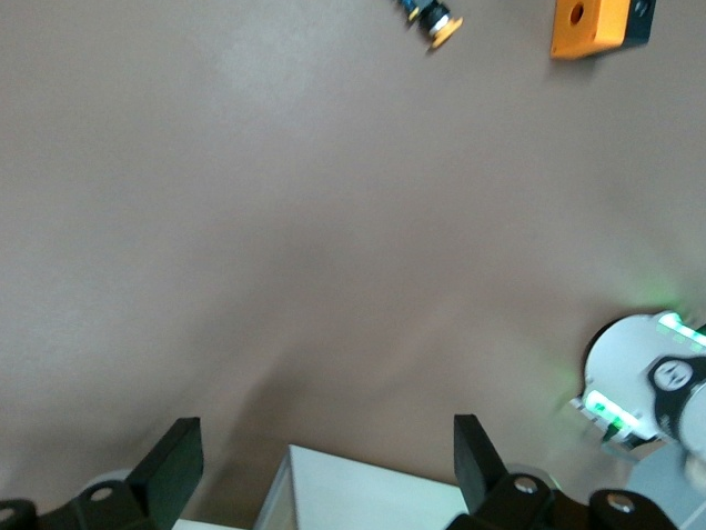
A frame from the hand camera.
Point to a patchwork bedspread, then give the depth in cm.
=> patchwork bedspread not visible
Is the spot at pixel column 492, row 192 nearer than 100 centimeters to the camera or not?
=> yep
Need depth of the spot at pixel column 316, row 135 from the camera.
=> 48.1 centimeters
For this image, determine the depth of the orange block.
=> 44.4 centimeters
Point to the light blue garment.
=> not in view
